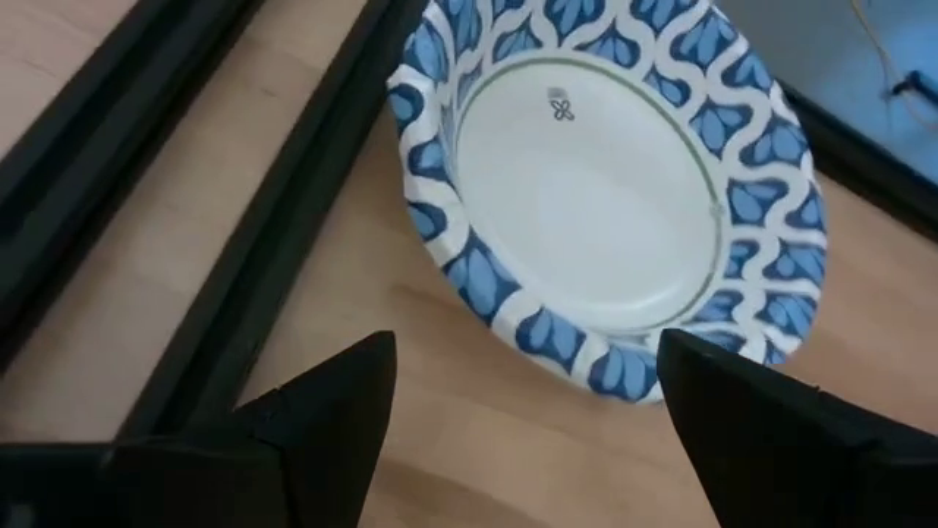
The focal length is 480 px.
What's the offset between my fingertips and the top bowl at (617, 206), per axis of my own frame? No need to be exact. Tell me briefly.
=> Should be 2 in right, 0 in up and 4 in forward.
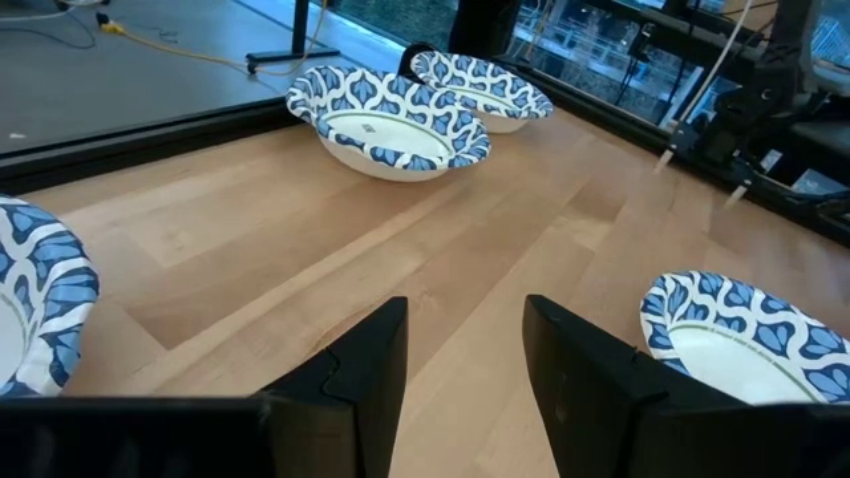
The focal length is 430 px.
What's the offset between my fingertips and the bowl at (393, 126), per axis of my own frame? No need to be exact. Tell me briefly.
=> Should be 2 in left, 1 in up and 14 in forward.
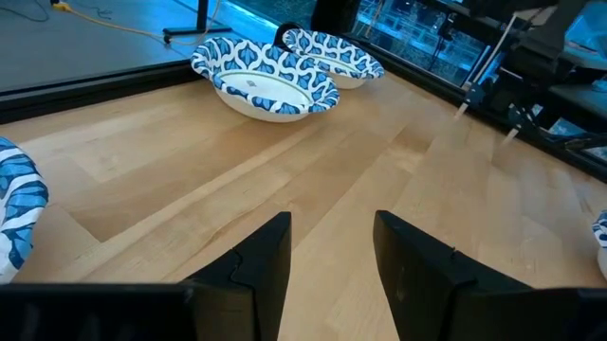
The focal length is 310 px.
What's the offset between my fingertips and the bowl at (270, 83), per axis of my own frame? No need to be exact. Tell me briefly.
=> Should be 2 in left, 1 in up and 14 in forward.
